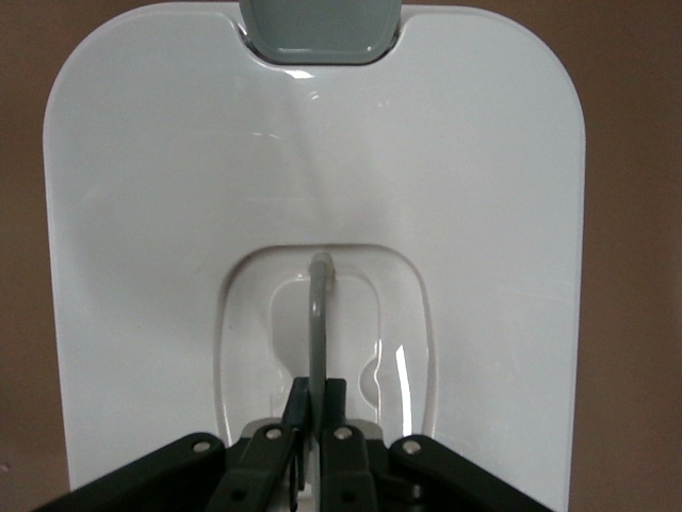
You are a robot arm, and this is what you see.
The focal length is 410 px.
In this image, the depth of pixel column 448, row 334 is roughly twenty-two centimetres.
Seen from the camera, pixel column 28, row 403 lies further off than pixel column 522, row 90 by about twenty-five centimetres.
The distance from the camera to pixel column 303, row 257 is twenty-one centimetres.
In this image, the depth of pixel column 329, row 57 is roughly nineteen centimetres.
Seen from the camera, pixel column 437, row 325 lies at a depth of twenty-two centimetres.
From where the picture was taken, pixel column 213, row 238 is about twenty centimetres away.
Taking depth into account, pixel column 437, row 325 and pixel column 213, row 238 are twelve centimetres apart.
